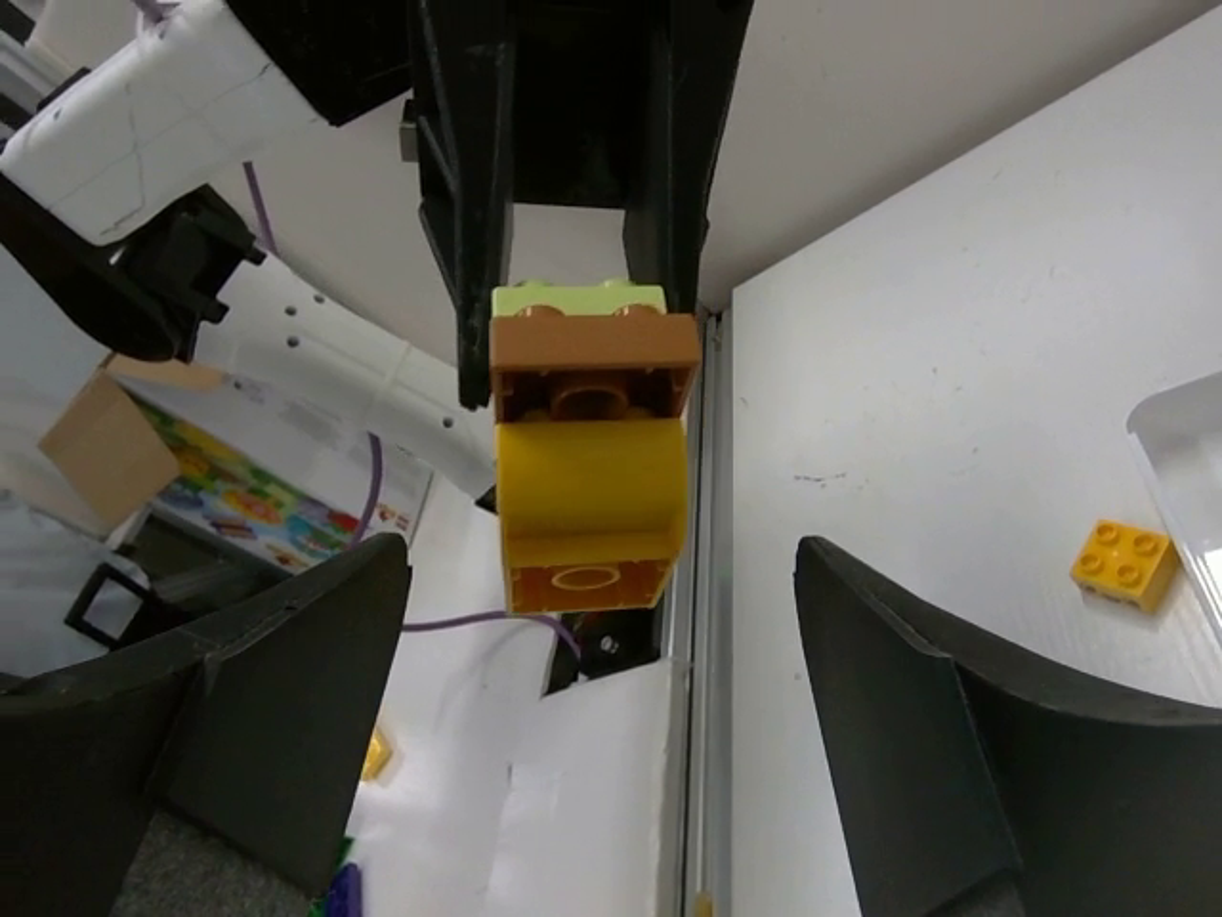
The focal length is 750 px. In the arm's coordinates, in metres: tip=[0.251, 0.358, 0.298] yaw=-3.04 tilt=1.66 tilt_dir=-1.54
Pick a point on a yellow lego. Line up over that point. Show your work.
Yellow lego: pixel (589, 501)
Going straight down, the gripper lands at: (616, 563)
Offset right in the image ≈ 0.016 m, ignoring height (the point only appears left of the landing spot because of the viewpoint)
Offset up in the image ≈ -0.012 m, ignoring height (the point only appears above the landing spot because of the viewpoint)
Image right, in the arm's axes = (cos(yaw), sin(yaw)) = (cos(-3.04), sin(-3.04)) = (-0.995, -0.101)
Image up, in the arm's axes = (-sin(yaw), cos(yaw)) = (0.101, -0.995)
Move = offset right * image right + offset up * image up = 0.016 * (-0.995, -0.101) + (-0.012) * (0.101, -0.995) = (-0.017, 0.010) m
Target = tip + move = (0.251, 0.358) + (-0.017, 0.010) = (0.234, 0.368) m
Distance to move = sqrt((-0.017)^2 + 0.010^2) = 0.01972 m
Lined up before moving (within 0.02 m)? 0.01972 < 0.02, so yes
